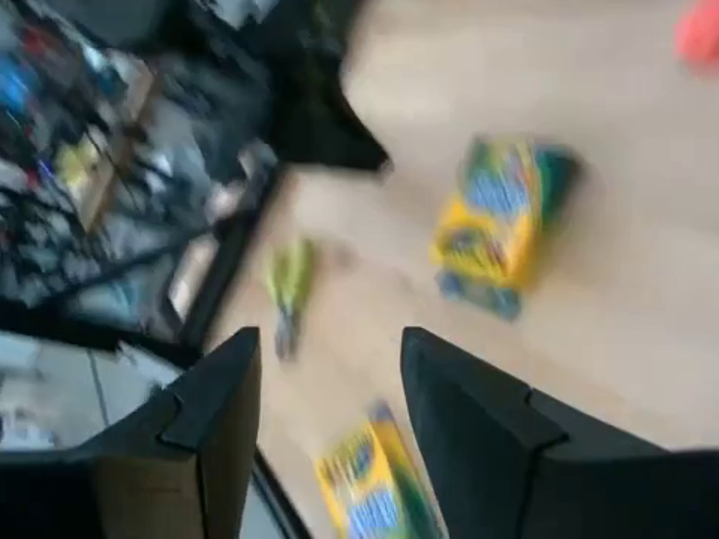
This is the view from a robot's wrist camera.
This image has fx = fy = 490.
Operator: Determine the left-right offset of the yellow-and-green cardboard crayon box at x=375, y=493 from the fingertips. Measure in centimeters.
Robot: 4.9 cm right.
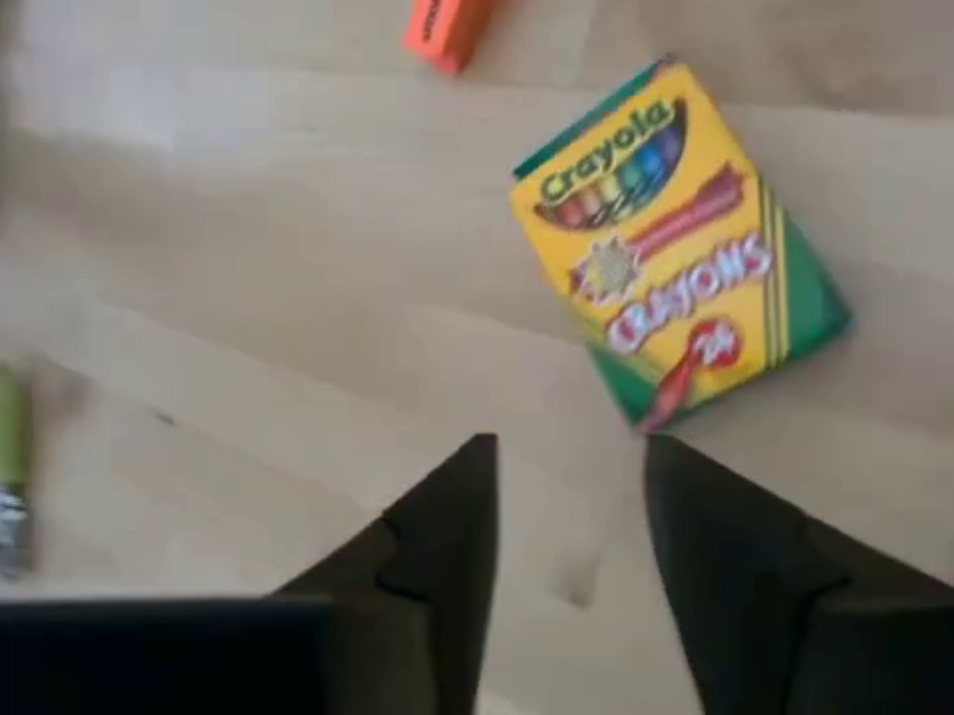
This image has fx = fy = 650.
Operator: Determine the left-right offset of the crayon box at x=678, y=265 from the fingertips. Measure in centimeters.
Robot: 3.8 cm right.
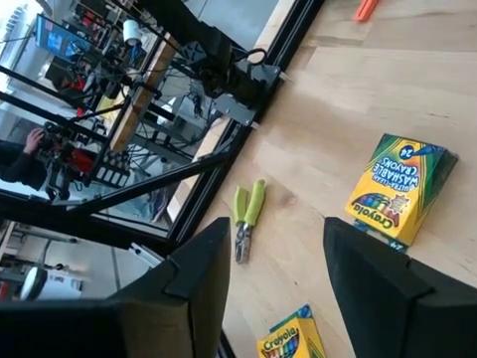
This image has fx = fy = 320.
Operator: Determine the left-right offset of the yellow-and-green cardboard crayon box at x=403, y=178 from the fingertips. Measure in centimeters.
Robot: 14.2 cm right.
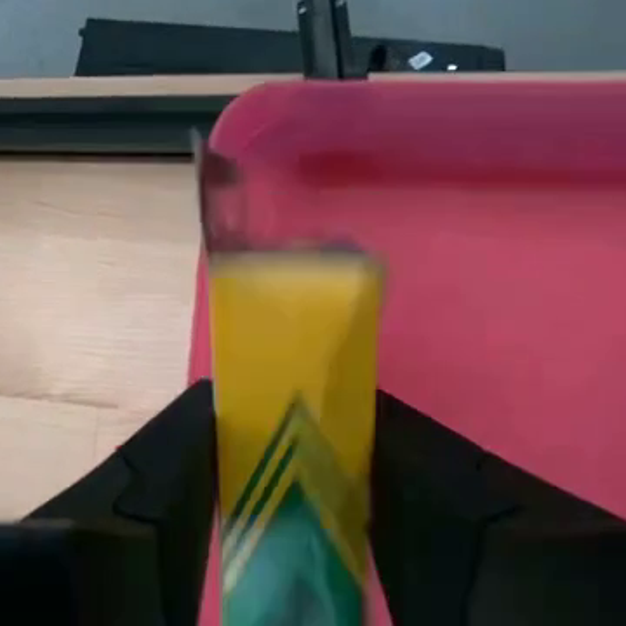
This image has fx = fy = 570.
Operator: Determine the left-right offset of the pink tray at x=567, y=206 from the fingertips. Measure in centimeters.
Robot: 10.7 cm right.
